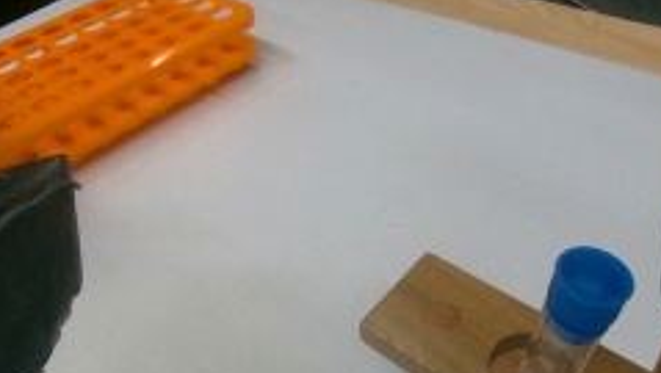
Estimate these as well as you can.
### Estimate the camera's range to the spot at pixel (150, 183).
363 millimeters

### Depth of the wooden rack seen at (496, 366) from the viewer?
168 millimeters

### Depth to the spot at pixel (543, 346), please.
148 millimeters

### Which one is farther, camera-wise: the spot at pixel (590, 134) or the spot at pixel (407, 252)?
the spot at pixel (590, 134)

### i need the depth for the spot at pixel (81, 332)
289 millimeters

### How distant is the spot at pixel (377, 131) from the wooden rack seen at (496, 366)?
227 millimeters

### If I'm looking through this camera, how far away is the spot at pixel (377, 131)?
378 millimeters

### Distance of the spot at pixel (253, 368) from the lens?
268 millimeters

